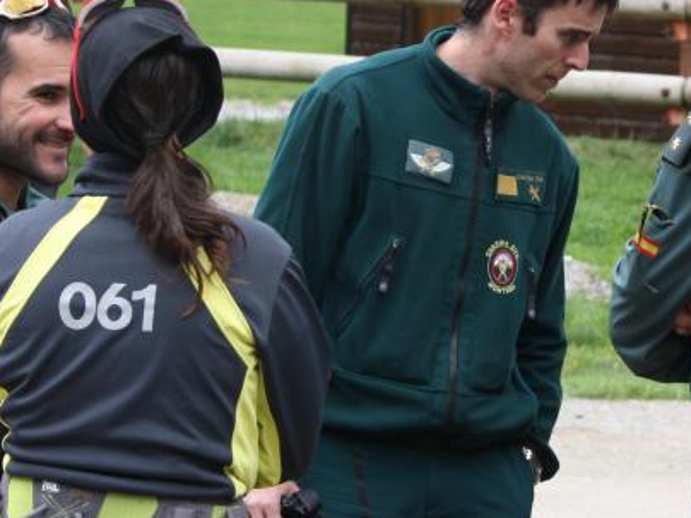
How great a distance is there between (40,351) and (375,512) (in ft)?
3.69

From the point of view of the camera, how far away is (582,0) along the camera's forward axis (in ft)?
13.2

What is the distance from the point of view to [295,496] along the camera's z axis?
3343 mm

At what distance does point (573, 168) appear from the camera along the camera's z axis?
4.35 m

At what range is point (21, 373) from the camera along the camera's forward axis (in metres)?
3.10

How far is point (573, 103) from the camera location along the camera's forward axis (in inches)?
589

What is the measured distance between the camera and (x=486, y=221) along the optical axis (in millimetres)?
4120

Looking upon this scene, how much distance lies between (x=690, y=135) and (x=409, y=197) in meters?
0.65

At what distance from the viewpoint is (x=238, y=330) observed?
3.11m

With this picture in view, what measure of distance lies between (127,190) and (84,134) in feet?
0.36

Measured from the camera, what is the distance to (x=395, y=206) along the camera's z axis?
408cm

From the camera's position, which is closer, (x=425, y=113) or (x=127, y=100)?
(x=127, y=100)

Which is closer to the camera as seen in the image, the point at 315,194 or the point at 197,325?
the point at 197,325

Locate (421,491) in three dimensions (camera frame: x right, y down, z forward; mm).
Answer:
(146, 446, 4060)

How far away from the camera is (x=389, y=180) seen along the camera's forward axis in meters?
4.08

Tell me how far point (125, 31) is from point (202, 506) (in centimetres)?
70

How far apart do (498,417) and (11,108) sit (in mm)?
1135

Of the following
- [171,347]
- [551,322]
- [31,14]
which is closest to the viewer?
[171,347]

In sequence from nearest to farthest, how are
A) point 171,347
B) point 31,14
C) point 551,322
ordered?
point 171,347 → point 31,14 → point 551,322

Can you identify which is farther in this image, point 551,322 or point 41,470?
point 551,322

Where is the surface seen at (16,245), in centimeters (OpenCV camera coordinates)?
(-48, -2, 314)

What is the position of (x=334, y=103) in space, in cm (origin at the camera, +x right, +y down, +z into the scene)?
(-2, -30, 407)

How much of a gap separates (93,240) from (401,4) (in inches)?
379
